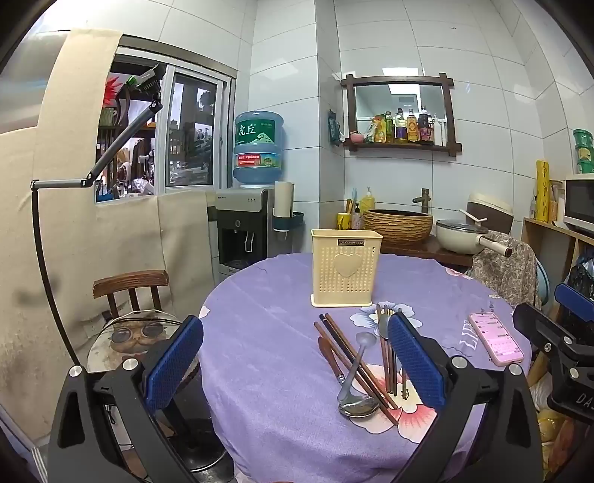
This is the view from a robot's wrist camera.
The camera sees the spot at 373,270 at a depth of 450 mm.
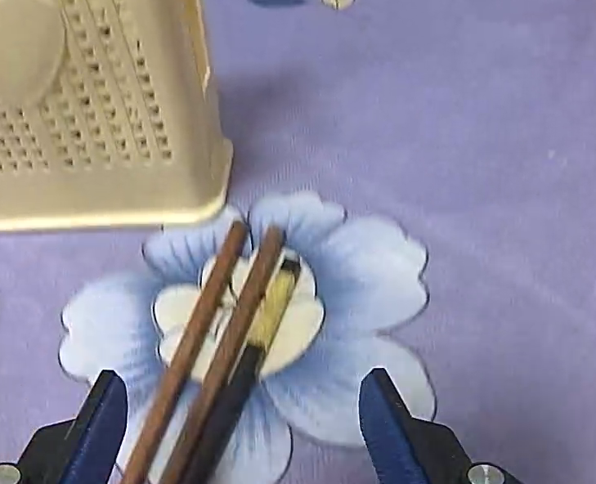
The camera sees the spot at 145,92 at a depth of 170 mm.
